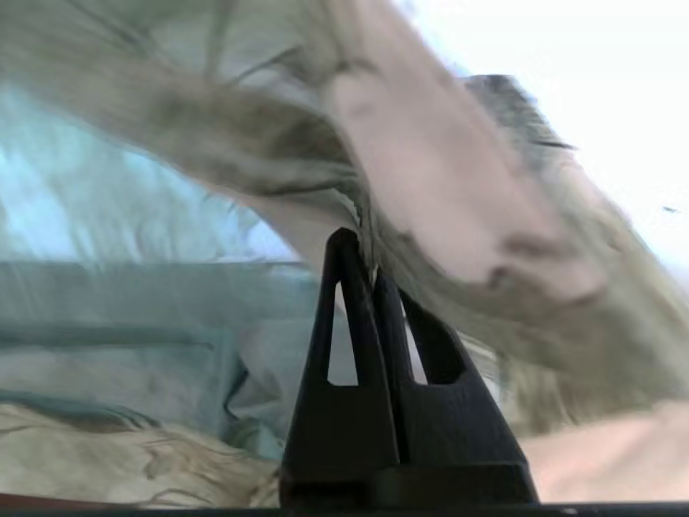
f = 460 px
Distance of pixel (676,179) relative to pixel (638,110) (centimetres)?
I get 3 centimetres.

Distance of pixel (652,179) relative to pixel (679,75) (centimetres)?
I get 4 centimetres.

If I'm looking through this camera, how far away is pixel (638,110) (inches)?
I'd say 7 inches.

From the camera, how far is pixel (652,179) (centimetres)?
Roughly 19 centimetres from the viewpoint.

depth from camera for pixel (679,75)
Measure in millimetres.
About 180 millimetres.

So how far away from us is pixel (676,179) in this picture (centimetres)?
Roughly 19 centimetres.

